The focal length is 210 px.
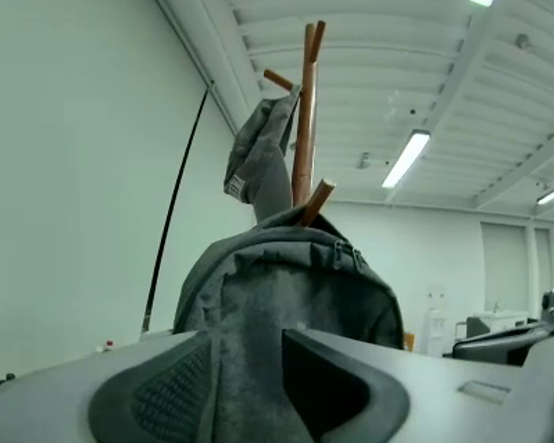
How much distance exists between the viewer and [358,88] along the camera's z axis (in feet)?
6.081

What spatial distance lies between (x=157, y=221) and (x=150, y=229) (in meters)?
0.076

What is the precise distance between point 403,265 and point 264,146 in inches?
150.79

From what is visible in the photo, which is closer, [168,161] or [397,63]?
[168,161]

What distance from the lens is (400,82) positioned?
168.8 cm

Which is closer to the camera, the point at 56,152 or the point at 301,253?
the point at 301,253

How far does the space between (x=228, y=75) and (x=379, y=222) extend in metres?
3.306

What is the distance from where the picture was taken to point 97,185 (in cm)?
72.5

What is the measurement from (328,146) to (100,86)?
2650mm

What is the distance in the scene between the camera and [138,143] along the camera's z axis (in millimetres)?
938

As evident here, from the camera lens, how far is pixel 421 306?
307.4cm

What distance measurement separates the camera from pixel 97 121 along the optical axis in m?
0.682

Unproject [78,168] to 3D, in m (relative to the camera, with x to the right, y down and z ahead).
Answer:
(-0.802, -0.231, 0.624)

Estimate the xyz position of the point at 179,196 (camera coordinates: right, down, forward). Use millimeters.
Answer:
(-660, -178, 1332)

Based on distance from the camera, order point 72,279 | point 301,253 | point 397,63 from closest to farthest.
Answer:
1. point 301,253
2. point 72,279
3. point 397,63

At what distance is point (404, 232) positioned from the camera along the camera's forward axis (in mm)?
3519

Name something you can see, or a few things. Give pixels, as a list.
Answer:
- backpack (283, 283)

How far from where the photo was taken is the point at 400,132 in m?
2.325
